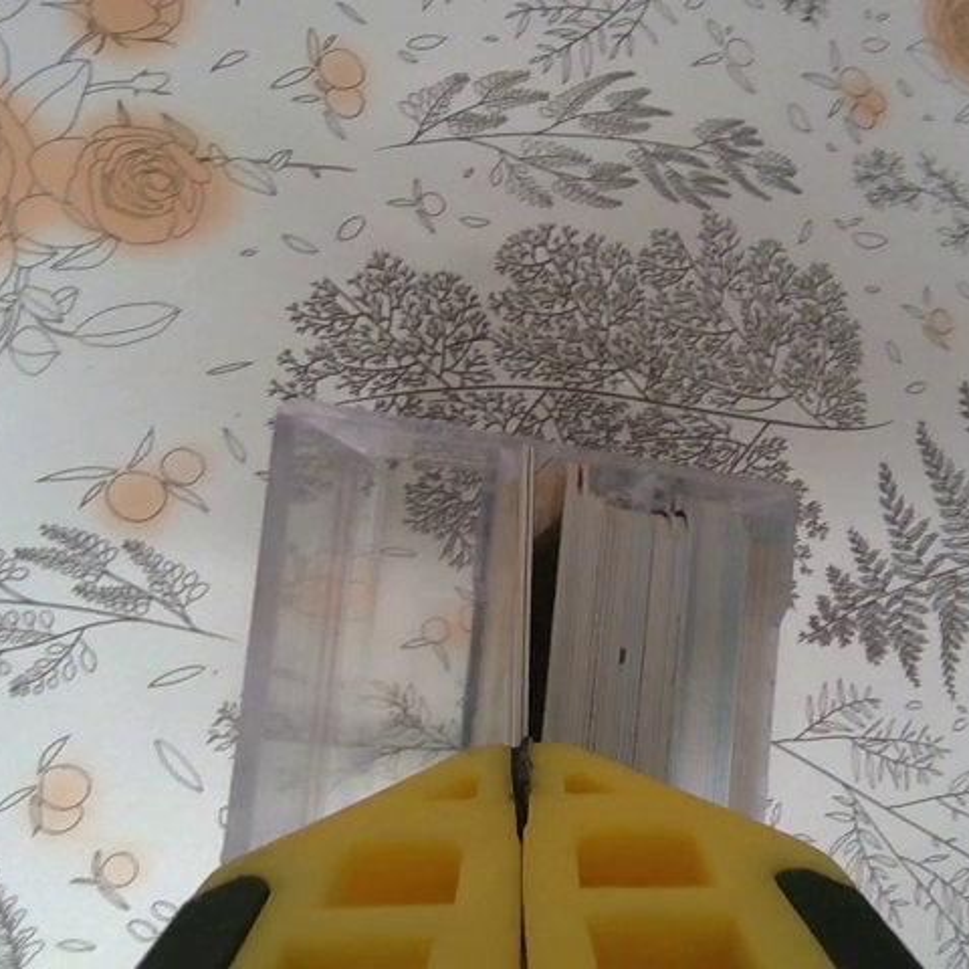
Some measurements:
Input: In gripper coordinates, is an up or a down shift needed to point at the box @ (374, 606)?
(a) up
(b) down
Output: b
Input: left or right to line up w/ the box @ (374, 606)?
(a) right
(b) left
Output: b
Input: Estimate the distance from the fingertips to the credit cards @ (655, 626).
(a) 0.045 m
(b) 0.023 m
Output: a
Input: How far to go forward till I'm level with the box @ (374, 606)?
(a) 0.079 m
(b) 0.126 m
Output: a
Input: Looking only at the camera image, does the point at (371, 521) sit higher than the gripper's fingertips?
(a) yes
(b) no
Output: a
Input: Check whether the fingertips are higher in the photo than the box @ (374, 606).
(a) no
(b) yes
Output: a
